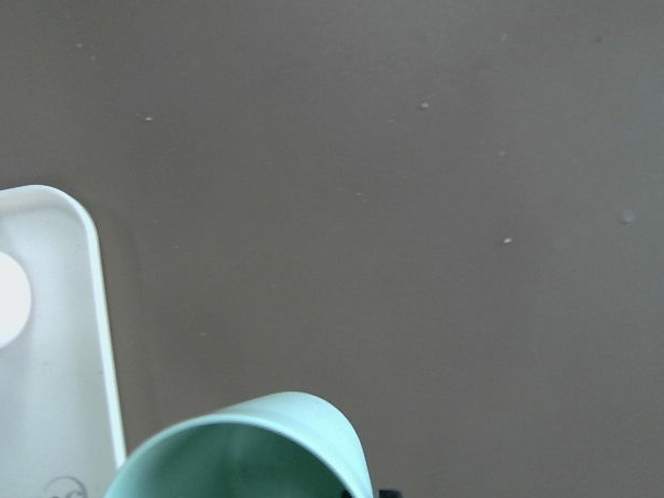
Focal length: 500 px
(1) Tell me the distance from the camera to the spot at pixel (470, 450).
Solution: Estimated at 251mm.
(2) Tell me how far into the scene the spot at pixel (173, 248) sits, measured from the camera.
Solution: Roughly 274mm from the viewpoint.
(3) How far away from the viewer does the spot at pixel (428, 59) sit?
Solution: Approximately 266mm.
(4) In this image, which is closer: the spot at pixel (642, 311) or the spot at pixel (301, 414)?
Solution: The spot at pixel (301, 414) is closer.
